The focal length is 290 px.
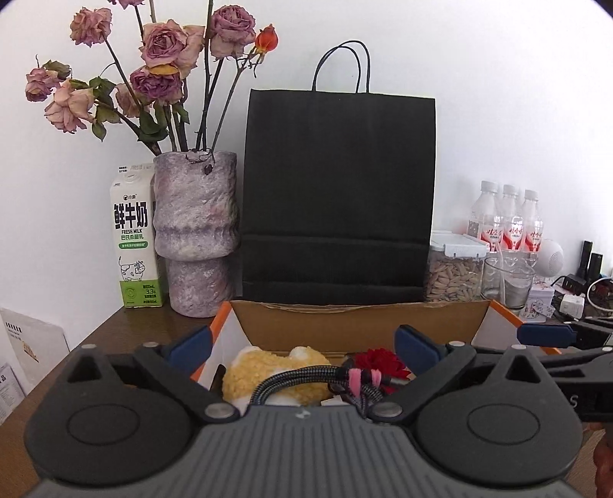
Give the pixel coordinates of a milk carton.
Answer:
(134, 238)

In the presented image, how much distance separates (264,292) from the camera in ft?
1.284

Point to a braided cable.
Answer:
(303, 377)

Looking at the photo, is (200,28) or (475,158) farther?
(475,158)

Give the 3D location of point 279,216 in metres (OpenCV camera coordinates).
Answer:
(-0.033, -0.052, 0.368)

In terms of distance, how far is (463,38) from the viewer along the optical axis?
1.228 feet

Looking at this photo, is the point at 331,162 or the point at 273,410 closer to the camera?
the point at 273,410

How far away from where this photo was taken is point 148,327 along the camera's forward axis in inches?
14.33

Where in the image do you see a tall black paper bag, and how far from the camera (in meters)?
[339, 192], 0.358 meters

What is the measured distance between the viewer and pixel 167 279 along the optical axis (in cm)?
44.9

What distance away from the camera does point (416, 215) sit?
0.354 metres

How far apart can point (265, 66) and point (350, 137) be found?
0.222 meters

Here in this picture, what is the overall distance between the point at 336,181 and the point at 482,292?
28.2 cm

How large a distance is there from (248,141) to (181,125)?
9.2 cm

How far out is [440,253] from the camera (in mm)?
372

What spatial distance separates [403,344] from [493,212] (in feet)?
1.415

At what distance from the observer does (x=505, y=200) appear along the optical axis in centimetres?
43.2

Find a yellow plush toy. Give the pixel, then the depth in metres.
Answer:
(276,368), 0.201 metres

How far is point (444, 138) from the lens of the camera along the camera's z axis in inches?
17.12

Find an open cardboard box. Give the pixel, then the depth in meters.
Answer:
(356, 318), 0.308 meters

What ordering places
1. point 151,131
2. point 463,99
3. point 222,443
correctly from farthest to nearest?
point 463,99, point 151,131, point 222,443

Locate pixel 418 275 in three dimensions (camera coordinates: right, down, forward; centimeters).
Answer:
(16.0, 2.6, 37.7)
